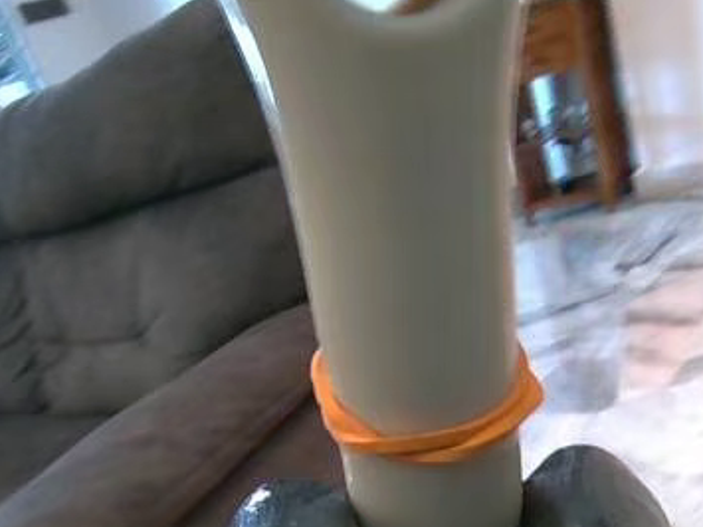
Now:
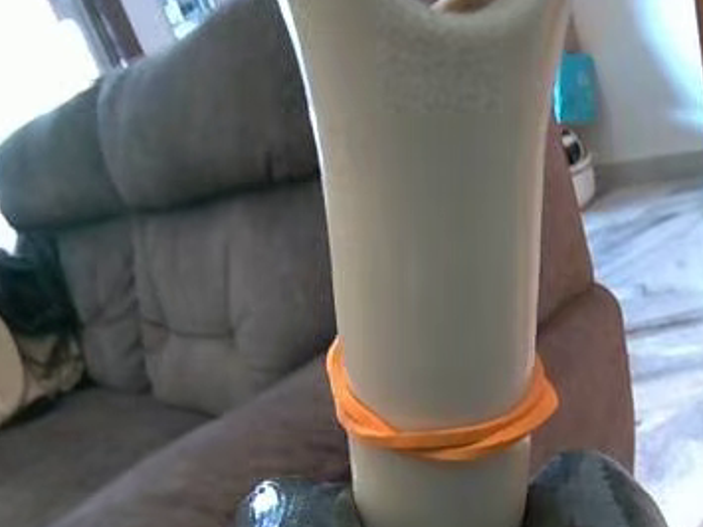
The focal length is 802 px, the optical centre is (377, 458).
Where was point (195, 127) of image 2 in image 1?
[102, 148]
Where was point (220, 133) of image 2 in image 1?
[130, 151]
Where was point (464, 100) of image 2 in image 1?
moved
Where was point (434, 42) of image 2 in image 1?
moved
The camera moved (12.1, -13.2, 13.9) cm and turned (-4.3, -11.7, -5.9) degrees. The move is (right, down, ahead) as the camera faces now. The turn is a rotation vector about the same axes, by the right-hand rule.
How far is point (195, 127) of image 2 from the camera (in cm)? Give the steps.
Same point in image 1: (102, 148)
Lens distortion: small
Without the rotation = (102, 148) rotated by (4.3, 11.7, 5.9) degrees = (305, 74)
Disparity in x = 305 - 195 = 110 px
Pixels from centre = 305 - 377 = -72 px
Depth = (focal length * move right - pixels from centre * move ahead) / disparity = (802 * 12.1 - (-72) * 13.9) / 110 = (9704.2 - (-1000.8)) / 110 = 10705 / 110 = 97.3 cm
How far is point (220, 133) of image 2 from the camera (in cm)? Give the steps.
Same point in image 1: (130, 151)
Lens distortion: small
Without the rotation = (130, 151) rotated by (4.3, 11.7, 5.9) degrees = (331, 77)
Disparity in x = 331 - 220 = 111 px
Pixels from centre = 331 - 377 = -46 px
Depth = (focal length * move right - pixels from centre * move ahead) / disparity = (802 * 12.1 - (-46) * 13.9) / 111 = (9704.2 - (-639.4)) / 111 = 10343.6 / 111 = 93.2 cm
